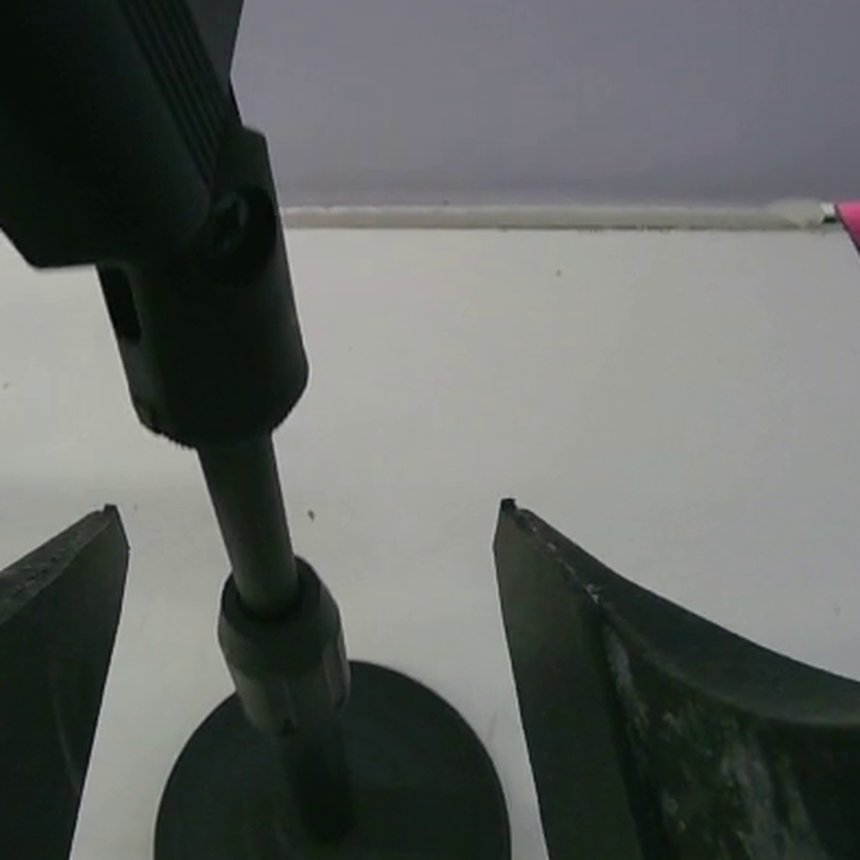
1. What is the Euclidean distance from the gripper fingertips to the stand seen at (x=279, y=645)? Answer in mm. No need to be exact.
23 mm.
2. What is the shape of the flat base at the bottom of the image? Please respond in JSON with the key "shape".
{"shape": "circular"}
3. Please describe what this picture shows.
A dark pole with a collar rises from a round black base on a white surface between two dark gripper fingers, with a grey backdrop behind and a pink item partly visible at the right edge.
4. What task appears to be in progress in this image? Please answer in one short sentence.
The gripper appears to be positioned around a dark upright pole, possibly to grasp it.
